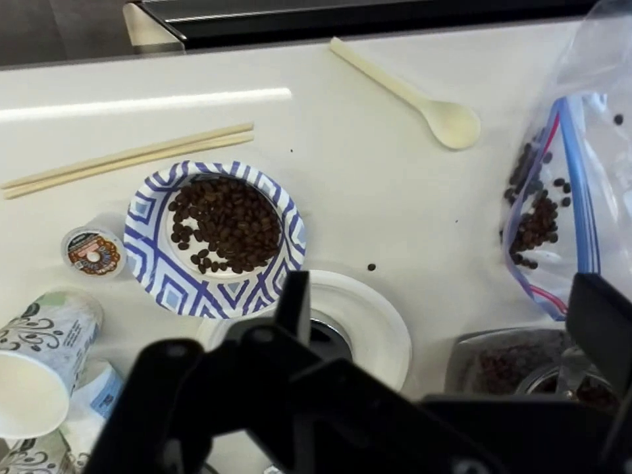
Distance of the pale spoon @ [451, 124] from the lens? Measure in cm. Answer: The camera is 40.8 cm from the pale spoon @ [451, 124].
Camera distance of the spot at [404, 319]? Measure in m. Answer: Somewhere near 0.500 m.
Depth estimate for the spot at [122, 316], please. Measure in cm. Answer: The camera is 49.5 cm from the spot at [122, 316].
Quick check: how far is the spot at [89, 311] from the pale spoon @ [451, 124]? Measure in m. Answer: Looks like 0.373 m.
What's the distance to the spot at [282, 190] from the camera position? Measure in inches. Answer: Around 15.5 in.
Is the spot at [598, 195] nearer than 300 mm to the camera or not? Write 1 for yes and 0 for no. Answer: 0
